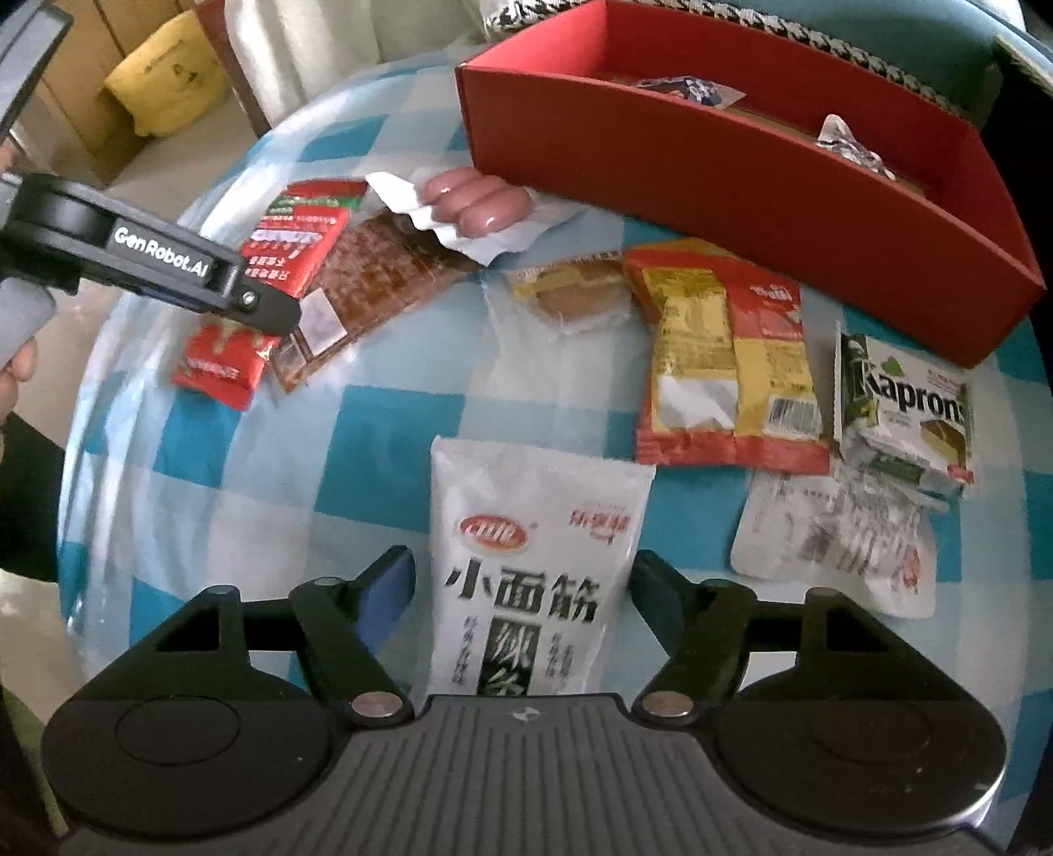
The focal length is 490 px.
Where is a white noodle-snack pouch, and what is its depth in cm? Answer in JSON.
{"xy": [534, 567], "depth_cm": 12.7}
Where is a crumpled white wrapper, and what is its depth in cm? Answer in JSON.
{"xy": [836, 547], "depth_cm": 14.8}
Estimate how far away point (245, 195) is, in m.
0.269
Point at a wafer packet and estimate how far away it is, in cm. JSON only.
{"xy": [915, 409], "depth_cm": 15.3}
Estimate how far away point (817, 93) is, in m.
0.226
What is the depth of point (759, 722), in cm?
5.0
